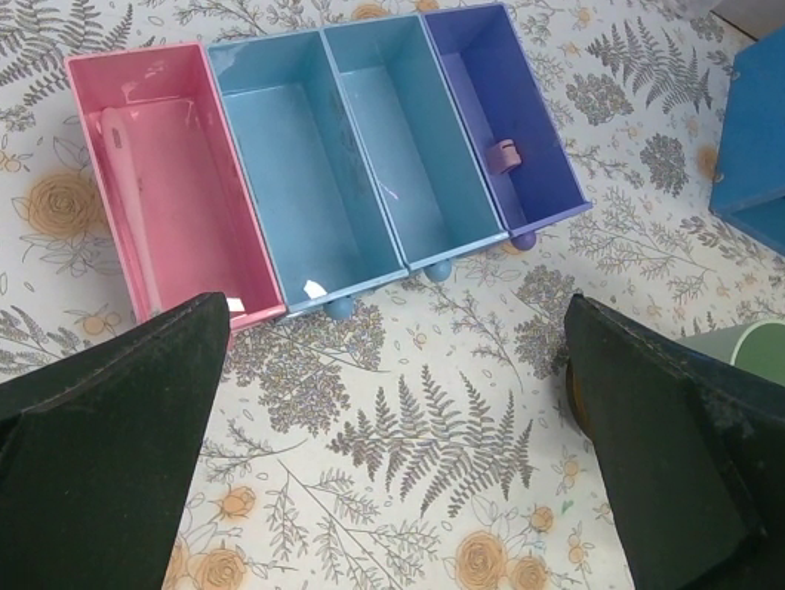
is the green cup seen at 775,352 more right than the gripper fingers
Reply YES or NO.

YES.

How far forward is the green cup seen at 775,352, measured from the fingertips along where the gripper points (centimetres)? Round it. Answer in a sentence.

The gripper's remaining advance to be level with the green cup seen at 775,352 is 10 centimetres.

